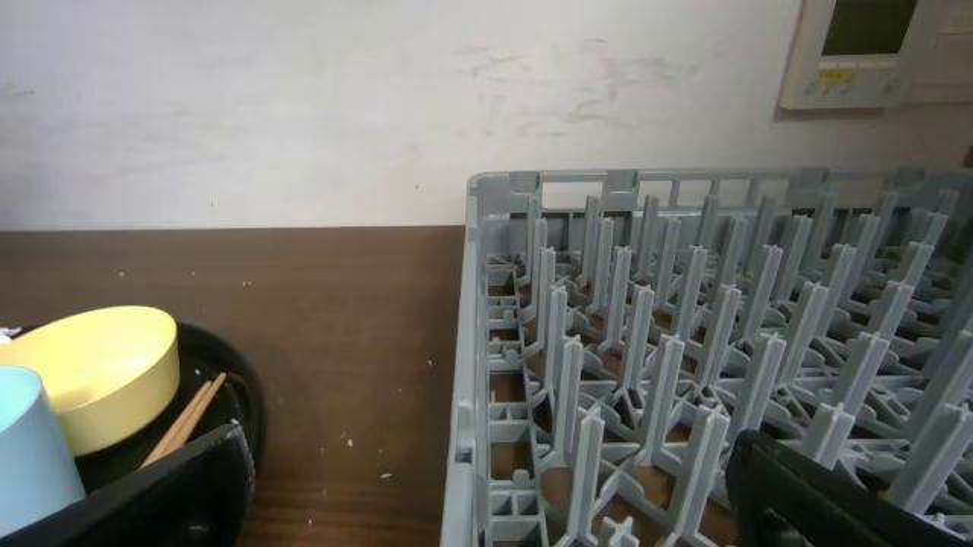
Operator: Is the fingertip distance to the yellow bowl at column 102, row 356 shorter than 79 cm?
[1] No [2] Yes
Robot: 2
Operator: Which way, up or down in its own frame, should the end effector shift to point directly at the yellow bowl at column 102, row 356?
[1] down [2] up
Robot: 1
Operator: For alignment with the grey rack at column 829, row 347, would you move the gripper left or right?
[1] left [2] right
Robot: 2
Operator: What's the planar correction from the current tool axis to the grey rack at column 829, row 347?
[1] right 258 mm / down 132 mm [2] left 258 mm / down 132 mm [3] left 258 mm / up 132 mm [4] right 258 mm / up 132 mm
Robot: 1
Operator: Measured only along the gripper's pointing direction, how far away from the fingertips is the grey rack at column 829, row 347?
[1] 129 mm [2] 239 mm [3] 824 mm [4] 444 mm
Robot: 2
